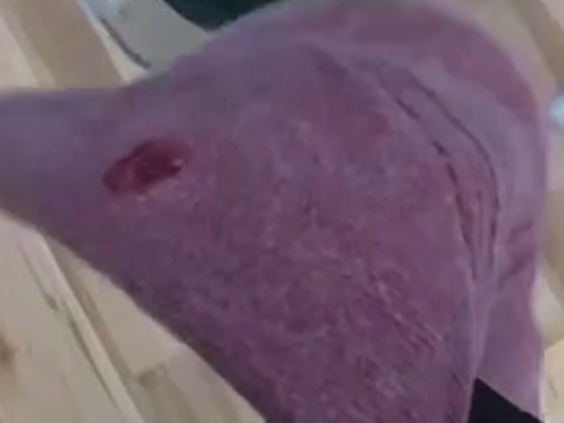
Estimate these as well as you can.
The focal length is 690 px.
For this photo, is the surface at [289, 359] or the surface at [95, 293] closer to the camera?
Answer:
surface at [289, 359]
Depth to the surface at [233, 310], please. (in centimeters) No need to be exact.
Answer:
7
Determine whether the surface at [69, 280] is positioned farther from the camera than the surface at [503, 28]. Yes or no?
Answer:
Yes.
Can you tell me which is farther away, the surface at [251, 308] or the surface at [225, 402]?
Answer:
surface at [225, 402]
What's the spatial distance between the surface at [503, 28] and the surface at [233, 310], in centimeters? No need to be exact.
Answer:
26
